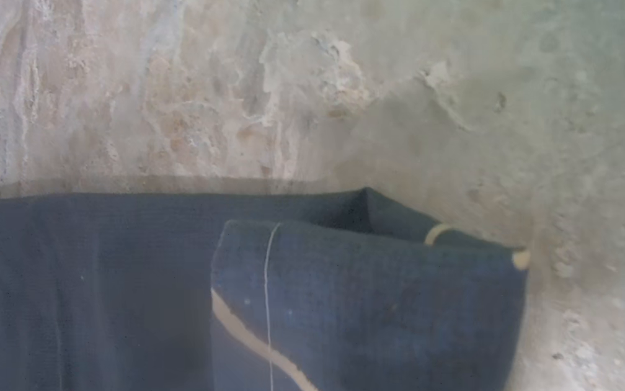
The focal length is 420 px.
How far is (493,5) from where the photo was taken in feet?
0.423

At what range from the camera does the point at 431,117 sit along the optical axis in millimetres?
143

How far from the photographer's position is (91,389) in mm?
268

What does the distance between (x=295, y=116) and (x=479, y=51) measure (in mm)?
75

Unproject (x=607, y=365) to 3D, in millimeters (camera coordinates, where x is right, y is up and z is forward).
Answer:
(93, -50, 116)

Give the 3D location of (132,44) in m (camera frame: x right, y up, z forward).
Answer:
(-0.085, 0.067, 0.225)

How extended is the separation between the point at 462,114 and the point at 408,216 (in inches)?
1.47

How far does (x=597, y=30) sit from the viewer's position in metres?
0.113

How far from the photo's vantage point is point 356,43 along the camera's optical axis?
0.514 feet

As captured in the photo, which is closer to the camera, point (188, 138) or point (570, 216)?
point (570, 216)

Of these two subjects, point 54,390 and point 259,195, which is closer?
point 259,195

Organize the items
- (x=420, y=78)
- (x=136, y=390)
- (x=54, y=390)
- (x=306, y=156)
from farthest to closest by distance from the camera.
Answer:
(x=54, y=390) → (x=136, y=390) → (x=306, y=156) → (x=420, y=78)

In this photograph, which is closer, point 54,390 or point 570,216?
point 570,216

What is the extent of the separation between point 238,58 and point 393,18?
0.235ft

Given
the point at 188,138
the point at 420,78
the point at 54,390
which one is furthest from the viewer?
the point at 54,390

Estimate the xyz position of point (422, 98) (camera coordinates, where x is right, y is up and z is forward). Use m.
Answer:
(0.039, 0.031, 0.144)

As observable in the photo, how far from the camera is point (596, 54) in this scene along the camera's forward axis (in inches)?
4.48

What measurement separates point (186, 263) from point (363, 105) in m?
0.115

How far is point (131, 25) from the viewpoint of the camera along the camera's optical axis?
0.224 m

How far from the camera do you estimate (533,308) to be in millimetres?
127

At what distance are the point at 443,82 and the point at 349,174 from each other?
47 mm

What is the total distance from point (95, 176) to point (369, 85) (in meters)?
0.174

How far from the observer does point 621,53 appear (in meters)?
0.110
